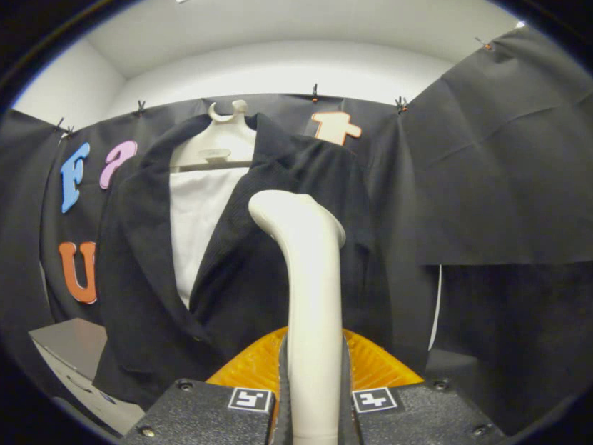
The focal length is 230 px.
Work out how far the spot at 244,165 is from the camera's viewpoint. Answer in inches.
About 11.3 inches
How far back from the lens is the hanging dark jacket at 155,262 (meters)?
About 0.210 meters
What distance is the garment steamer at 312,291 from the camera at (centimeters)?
About 11.2 centimeters
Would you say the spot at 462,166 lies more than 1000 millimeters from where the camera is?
No
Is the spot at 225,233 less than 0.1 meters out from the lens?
No
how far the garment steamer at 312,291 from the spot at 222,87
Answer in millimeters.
About 1137 millimeters
